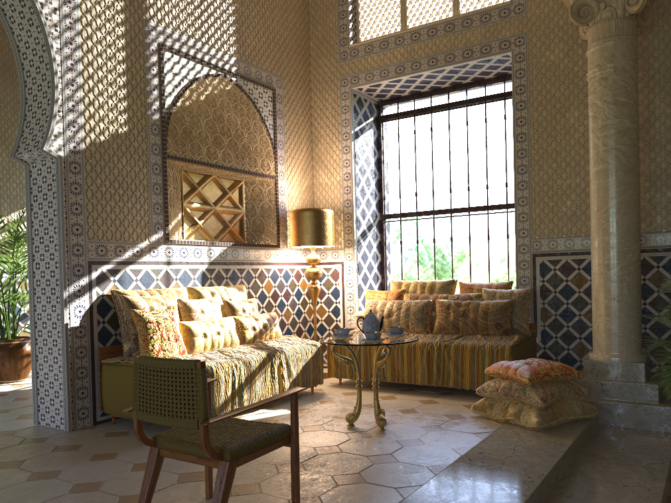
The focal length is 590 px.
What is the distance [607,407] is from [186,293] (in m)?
5.49

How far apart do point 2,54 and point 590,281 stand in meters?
11.2

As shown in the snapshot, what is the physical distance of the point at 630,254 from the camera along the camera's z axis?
285 inches

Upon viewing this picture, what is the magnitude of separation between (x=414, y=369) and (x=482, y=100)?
4869 millimetres

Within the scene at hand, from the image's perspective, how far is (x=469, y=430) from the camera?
244 inches

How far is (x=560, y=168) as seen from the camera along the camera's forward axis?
28.0 ft

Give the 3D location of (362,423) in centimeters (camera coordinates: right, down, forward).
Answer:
(30, 196, 659)

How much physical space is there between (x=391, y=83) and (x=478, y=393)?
5.78m

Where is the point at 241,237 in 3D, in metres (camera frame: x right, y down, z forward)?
(-1.52, -0.23, 9.60)

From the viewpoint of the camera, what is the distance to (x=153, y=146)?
781 cm

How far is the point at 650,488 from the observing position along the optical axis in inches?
193

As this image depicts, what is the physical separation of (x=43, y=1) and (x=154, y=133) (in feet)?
6.21

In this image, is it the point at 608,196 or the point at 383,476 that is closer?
the point at 383,476

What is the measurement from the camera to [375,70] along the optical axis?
10.2 meters

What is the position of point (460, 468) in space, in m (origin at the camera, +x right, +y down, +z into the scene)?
(1.08, 1.88, 4.98)

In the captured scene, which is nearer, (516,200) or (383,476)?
(383,476)

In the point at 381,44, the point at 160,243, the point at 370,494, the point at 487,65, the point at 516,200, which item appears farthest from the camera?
the point at 381,44

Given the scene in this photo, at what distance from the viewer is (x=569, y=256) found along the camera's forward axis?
332 inches

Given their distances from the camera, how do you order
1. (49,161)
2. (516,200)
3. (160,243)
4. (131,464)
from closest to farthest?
(131,464)
(49,161)
(160,243)
(516,200)

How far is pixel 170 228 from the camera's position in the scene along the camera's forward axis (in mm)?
8046

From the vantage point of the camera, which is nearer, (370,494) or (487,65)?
(370,494)

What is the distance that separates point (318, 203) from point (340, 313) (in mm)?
2055

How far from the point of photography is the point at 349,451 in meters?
5.54
